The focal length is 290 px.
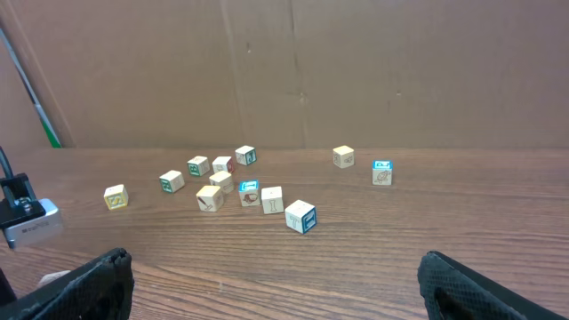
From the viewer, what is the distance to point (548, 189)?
40.9cm

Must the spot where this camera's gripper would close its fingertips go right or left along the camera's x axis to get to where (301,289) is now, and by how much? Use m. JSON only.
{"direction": "right", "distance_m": 0.021}

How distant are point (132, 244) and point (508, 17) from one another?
2.205ft

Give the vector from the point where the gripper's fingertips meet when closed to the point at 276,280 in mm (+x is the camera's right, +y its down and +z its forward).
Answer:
(-6, 102, 229)

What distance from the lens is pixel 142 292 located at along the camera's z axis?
1.090 ft

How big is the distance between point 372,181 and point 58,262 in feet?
1.59

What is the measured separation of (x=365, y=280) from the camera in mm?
309

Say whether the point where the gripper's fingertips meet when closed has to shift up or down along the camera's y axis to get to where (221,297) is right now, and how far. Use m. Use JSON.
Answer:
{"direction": "down", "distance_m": 0.116}

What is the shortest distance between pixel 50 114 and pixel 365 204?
99.9 centimetres

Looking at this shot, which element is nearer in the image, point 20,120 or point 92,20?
point 92,20

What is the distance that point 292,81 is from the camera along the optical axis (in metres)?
0.60

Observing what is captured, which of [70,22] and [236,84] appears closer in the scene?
[236,84]

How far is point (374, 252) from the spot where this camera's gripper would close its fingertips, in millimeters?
282

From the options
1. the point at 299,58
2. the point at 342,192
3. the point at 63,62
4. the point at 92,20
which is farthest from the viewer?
the point at 63,62

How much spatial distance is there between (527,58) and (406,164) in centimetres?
25.5

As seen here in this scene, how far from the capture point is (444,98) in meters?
0.53

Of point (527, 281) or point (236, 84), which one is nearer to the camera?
point (527, 281)

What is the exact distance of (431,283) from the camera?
0.290 ft

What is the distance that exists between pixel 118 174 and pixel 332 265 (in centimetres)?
54.0

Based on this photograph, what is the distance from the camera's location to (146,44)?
2.192 ft

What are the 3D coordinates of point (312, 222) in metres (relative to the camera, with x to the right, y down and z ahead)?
(0.042, 0.087, 0.395)

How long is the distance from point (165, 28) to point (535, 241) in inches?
28.98

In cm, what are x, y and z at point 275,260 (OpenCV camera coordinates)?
(-0.8, 12.4, 35.3)

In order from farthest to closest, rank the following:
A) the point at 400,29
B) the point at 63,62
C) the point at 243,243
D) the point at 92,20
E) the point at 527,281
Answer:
the point at 63,62 > the point at 92,20 > the point at 400,29 > the point at 243,243 > the point at 527,281

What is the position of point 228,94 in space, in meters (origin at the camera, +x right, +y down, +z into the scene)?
(-0.121, -0.146, 0.657)

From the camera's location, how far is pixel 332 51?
54.9 cm

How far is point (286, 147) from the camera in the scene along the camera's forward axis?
674mm
